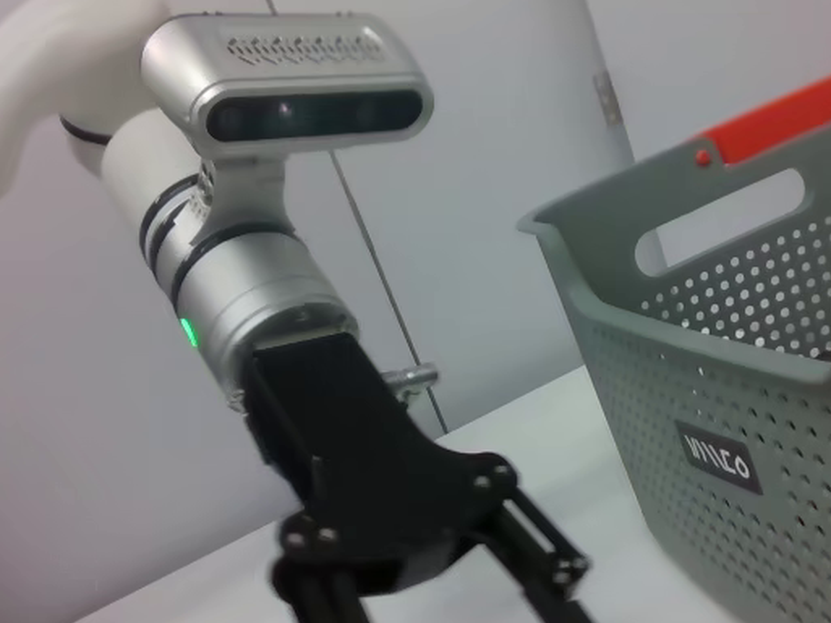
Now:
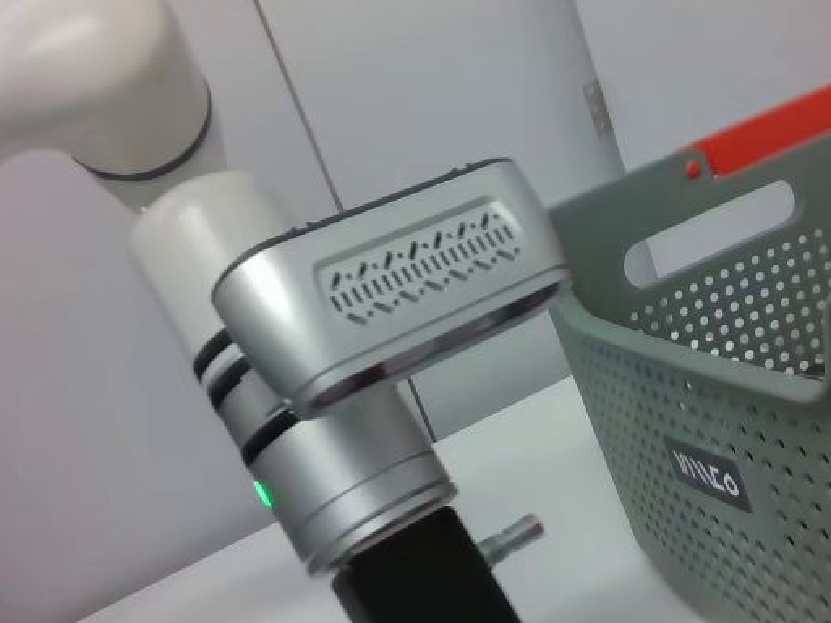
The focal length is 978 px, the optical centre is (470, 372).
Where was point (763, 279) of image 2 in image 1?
[774, 266]
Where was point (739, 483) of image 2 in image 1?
[750, 465]
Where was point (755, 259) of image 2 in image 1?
[766, 247]
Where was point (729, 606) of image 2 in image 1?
[741, 588]
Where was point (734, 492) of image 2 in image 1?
[745, 475]
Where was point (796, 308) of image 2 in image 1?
[806, 295]
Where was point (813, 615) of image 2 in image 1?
[824, 595]
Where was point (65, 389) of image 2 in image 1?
[82, 381]
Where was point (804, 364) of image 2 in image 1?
[814, 351]
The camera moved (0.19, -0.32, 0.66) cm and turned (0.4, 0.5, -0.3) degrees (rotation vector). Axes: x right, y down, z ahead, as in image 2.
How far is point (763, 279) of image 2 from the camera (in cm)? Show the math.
Match in image 1: (774, 266)
Lens distortion: small
With the camera's turn undone = (774, 266) rotated by (-0.4, -0.5, 0.3) degrees = (765, 275)
Disparity in y = 275 - 279 = -4 px, too small to triangulate
Depth ≈ 57.5 cm
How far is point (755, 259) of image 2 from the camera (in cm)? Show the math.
Match in image 1: (766, 247)
Lens distortion: small
With the camera's turn undone = (766, 247) rotated by (-0.4, -0.5, 0.3) degrees = (757, 256)
Disparity in y = 256 - 259 = -3 px, too small to triangulate
Depth ≈ 57.1 cm
